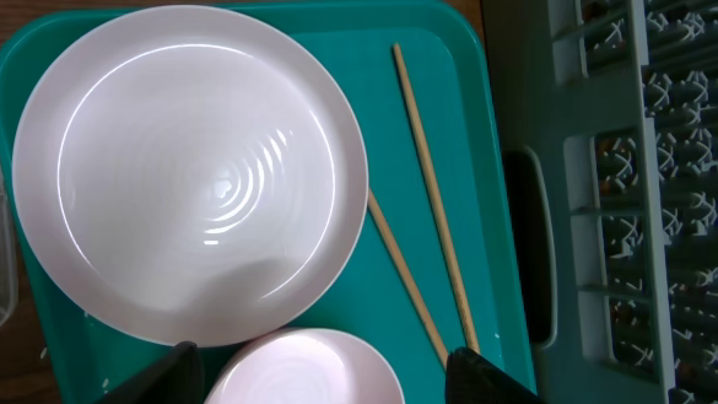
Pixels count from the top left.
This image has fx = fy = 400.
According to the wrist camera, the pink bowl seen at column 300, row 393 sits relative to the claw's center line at 5.4 inches down.
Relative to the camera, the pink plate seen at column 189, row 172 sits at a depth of 9.1 inches.
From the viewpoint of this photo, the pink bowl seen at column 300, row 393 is 10.0 inches away.
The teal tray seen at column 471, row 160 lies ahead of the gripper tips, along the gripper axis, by 8.7 inches.
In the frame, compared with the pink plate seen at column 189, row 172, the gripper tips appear lower.
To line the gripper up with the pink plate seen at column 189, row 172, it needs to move 3.1 inches left.
